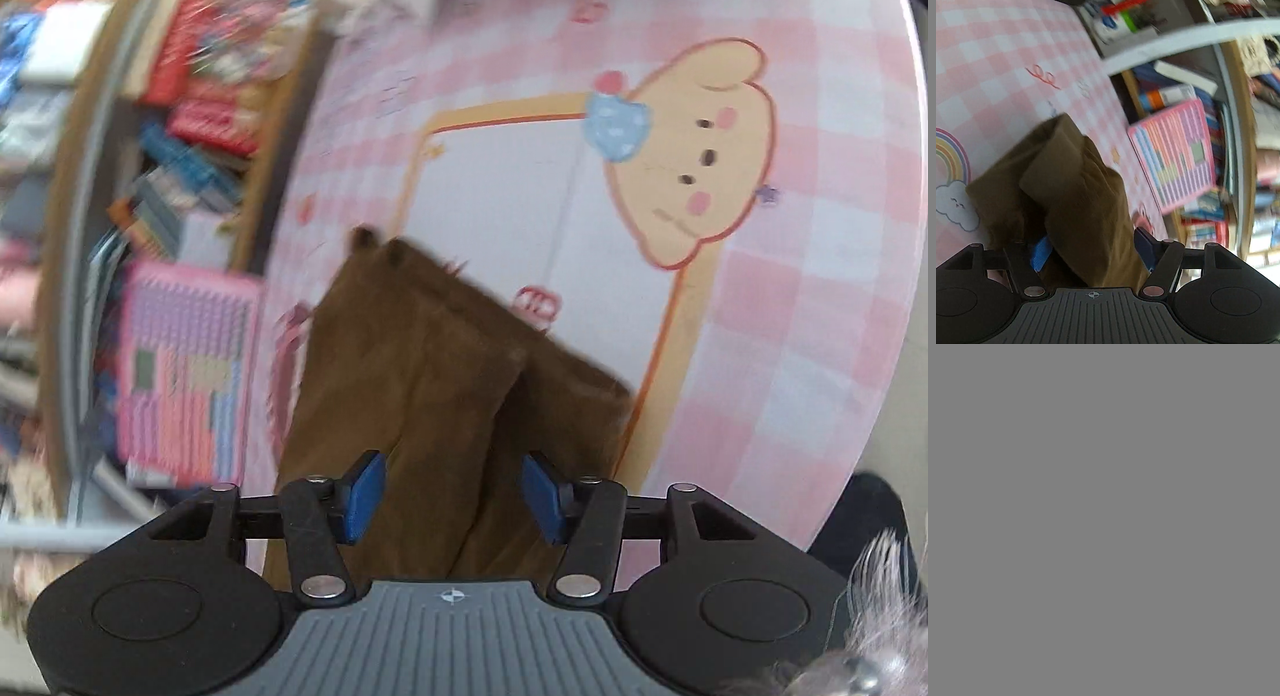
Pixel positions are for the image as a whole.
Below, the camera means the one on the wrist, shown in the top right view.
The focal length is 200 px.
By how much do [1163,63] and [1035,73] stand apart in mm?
292

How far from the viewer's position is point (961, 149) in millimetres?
129

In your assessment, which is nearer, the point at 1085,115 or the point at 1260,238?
the point at 1085,115

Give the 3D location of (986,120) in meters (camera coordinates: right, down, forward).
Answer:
(-0.108, -0.048, 0.154)

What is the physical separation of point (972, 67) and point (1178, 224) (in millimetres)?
740

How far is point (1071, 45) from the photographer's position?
0.320 metres

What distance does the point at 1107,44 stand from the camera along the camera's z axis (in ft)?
1.519

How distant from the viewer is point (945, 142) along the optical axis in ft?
0.381

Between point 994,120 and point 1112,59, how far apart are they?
361 millimetres

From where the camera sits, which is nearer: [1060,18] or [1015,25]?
[1015,25]

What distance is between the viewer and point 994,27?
0.540ft

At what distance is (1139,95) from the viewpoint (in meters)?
0.490

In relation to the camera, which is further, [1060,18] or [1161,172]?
[1161,172]

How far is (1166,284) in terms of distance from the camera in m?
0.062

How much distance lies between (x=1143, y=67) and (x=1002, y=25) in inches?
15.79

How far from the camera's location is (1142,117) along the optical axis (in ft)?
1.657

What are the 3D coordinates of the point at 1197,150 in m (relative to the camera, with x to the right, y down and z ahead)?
(0.249, -0.061, 0.526)
